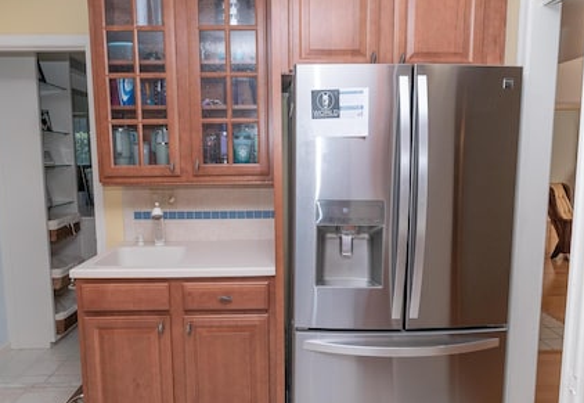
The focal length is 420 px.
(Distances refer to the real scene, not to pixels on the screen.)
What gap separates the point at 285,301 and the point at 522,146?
1.34 meters

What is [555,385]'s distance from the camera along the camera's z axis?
252 cm

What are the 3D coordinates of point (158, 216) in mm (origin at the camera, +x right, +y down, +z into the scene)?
(-761, 86, 2425)

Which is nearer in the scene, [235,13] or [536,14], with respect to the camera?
[536,14]

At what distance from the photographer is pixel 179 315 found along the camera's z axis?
1.99 m

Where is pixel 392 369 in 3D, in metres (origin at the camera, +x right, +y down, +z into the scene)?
(0.41, 0.69, 1.72)

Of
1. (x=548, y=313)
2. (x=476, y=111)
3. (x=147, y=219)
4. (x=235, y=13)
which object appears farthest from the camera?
(x=548, y=313)

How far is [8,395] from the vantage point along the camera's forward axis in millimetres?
2533

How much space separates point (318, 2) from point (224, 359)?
5.49 feet

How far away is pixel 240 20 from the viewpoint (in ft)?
7.03

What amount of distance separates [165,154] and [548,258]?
5279 millimetres

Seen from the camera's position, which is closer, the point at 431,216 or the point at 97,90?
the point at 431,216

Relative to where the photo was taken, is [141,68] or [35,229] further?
[35,229]

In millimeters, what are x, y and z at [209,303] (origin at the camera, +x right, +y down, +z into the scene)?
(-384, 479, 1984)

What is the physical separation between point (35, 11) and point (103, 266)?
5.11 feet

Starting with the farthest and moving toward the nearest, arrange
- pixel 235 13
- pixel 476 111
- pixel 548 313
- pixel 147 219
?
pixel 548 313 > pixel 147 219 > pixel 235 13 > pixel 476 111

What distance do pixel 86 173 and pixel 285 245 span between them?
8.28ft

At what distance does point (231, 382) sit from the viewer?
79.7 inches

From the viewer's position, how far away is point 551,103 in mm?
1715

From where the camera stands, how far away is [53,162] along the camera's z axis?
3.30 meters

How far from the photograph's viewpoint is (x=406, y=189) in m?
1.61

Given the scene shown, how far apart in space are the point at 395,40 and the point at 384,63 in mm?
102

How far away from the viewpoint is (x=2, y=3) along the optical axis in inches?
96.1
